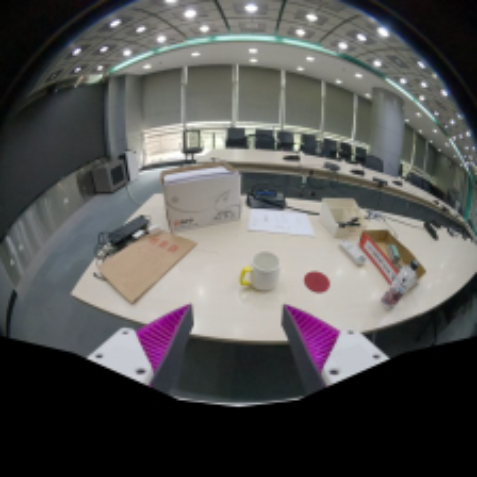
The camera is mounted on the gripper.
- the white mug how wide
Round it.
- 10 cm
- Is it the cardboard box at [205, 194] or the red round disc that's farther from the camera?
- the cardboard box
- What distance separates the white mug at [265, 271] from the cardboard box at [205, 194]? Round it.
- 40 cm
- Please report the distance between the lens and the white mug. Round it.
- 48 cm
